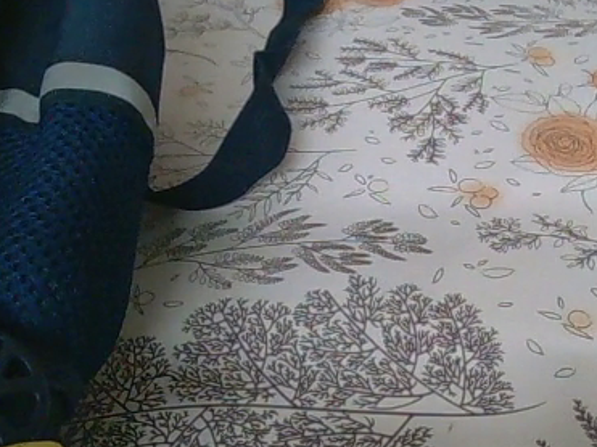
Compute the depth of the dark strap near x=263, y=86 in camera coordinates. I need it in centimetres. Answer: 29.1 cm
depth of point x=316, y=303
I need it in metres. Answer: 0.216 m
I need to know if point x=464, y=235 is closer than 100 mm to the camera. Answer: no
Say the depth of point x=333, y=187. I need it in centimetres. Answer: 25.6 cm
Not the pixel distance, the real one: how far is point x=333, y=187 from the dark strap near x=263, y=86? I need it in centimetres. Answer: 6.7 cm
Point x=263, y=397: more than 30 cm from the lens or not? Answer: no
